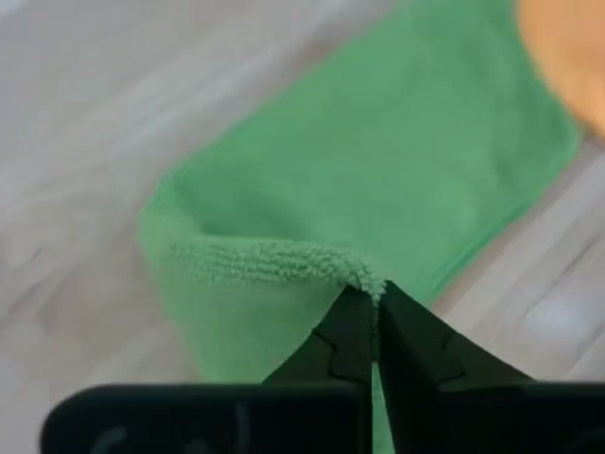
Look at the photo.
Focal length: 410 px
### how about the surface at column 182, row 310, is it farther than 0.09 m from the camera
yes

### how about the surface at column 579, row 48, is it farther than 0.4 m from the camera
no

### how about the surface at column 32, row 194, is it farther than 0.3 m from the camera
no

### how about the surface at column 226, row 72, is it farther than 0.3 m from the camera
no

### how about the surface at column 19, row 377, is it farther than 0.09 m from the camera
yes

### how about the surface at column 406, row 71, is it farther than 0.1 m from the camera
yes

